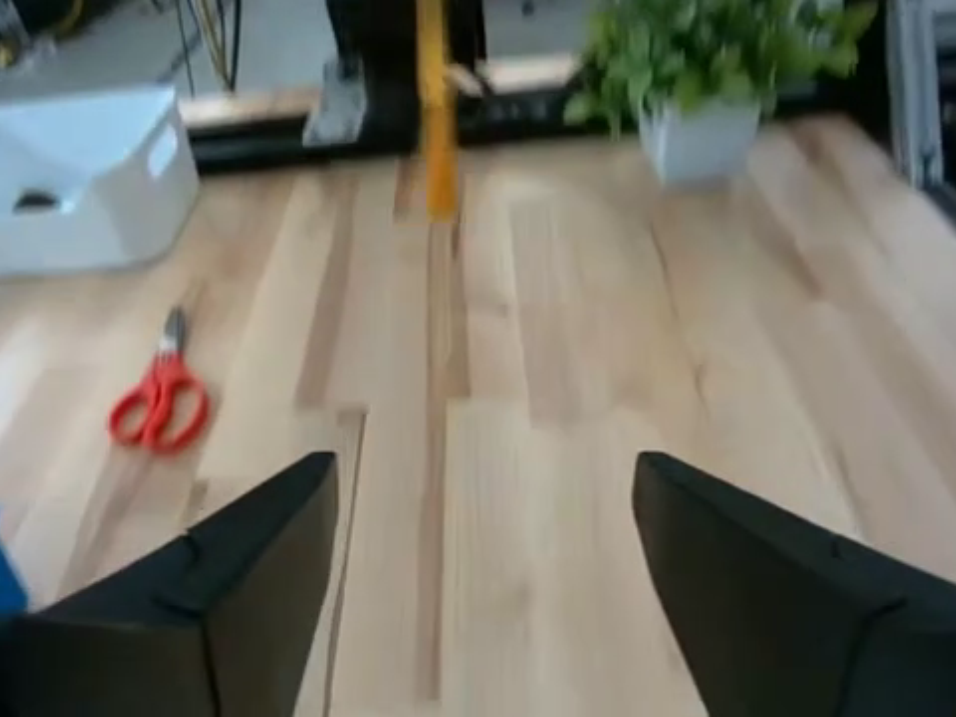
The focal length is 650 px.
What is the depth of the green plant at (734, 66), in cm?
40.1
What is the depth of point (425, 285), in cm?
42.3
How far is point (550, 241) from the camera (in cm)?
43.9
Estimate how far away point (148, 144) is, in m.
0.465
